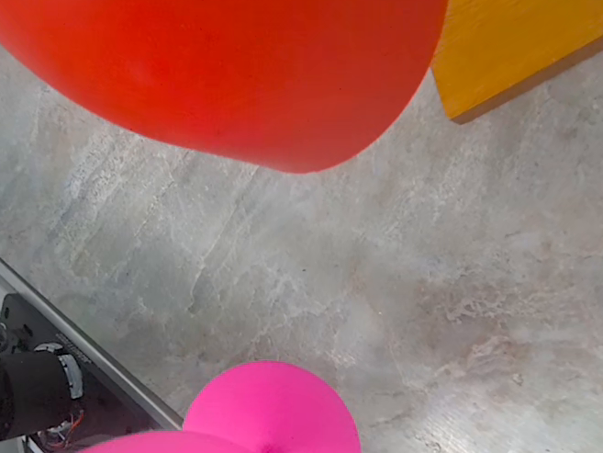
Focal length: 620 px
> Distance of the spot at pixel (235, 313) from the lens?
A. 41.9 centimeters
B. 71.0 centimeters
A.
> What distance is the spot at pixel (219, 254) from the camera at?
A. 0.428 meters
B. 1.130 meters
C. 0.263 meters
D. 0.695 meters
A.
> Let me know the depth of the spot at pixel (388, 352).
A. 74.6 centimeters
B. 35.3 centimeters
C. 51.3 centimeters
B.
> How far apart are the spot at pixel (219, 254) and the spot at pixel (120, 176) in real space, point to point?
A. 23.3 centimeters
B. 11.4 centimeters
B.
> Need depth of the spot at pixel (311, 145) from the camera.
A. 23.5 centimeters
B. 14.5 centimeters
B.
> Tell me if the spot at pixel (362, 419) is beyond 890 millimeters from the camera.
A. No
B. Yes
A.
